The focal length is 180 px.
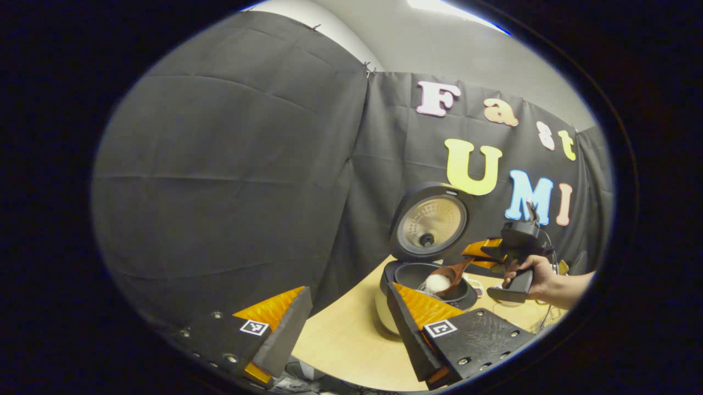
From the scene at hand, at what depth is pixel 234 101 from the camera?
1.395 feet

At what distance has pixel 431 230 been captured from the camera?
473 millimetres

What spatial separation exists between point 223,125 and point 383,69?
51.06 inches

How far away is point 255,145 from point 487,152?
1152mm

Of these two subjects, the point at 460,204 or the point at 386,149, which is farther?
the point at 386,149

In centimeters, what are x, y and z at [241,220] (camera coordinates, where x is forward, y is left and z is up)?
(55.3, 41.1, -8.6)

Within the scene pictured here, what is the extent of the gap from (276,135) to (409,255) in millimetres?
692

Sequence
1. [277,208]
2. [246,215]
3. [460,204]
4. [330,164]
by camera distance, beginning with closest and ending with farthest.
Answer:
1. [460,204]
2. [246,215]
3. [277,208]
4. [330,164]

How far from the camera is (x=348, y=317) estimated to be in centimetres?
36.9

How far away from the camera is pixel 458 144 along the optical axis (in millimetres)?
819

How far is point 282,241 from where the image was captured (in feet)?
2.33

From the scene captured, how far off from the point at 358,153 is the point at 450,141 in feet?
1.82

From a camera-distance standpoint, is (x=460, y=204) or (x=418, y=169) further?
(x=418, y=169)

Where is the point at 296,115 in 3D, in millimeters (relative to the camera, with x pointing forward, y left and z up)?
(672, 248, 428)

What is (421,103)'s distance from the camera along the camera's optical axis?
906 mm

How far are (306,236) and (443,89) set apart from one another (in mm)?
1364

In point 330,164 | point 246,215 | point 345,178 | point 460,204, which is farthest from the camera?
point 345,178

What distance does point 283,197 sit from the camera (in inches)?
27.44

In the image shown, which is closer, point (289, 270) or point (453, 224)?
point (453, 224)

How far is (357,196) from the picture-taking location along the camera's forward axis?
1009 mm

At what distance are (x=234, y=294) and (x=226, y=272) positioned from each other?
13.2cm

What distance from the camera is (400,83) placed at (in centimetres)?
95.5

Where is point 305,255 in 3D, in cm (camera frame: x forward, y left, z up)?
(82.8, 23.8, -32.1)
